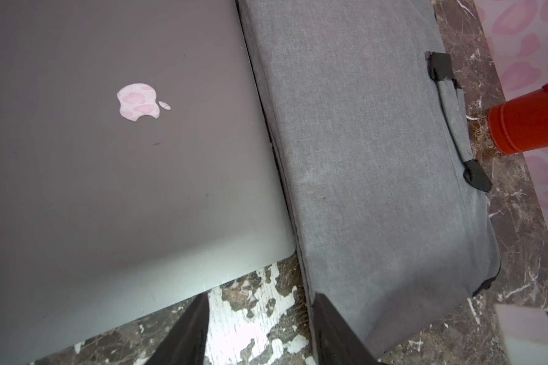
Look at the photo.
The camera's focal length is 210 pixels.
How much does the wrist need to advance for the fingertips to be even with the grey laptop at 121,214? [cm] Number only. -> 6.7
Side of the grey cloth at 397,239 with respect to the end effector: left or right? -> right
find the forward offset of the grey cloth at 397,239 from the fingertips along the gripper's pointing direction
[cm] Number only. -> 9.2
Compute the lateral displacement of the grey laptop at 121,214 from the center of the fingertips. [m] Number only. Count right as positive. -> -0.103
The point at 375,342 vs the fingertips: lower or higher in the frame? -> lower
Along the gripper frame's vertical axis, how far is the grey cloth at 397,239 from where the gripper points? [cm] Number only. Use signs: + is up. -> -4.4
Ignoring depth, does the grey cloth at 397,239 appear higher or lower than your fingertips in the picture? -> higher
